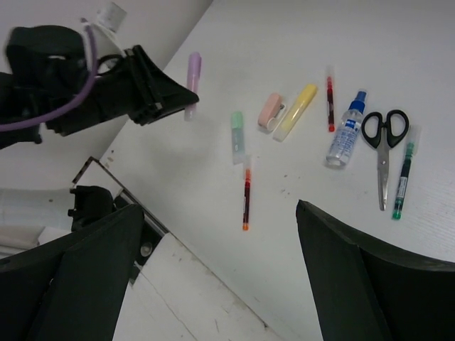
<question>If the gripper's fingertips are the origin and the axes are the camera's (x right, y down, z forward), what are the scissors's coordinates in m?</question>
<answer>(0.239, -0.067, 0.268)</answer>
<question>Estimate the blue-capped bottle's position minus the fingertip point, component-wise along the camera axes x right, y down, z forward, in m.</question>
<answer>(0.170, -0.044, 0.271)</answer>
